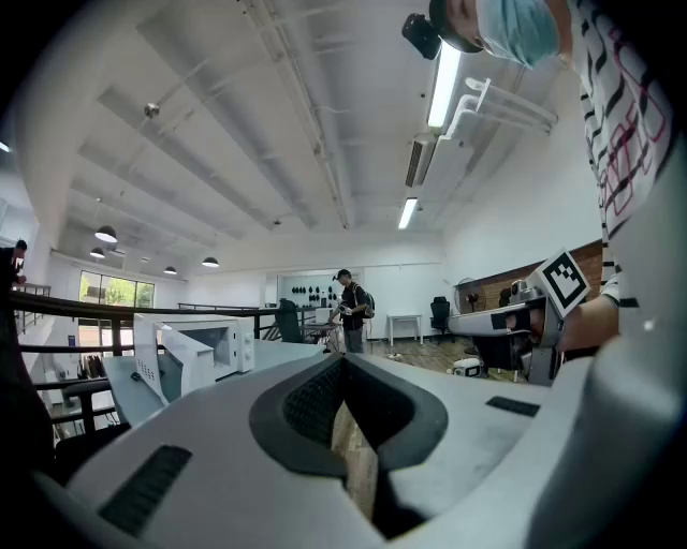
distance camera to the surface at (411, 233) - 16.2 feet
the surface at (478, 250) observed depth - 10.0 feet
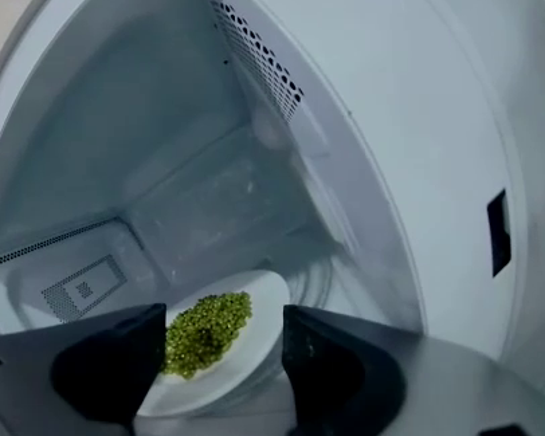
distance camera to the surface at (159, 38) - 0.2 feet
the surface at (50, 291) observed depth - 0.5 feet
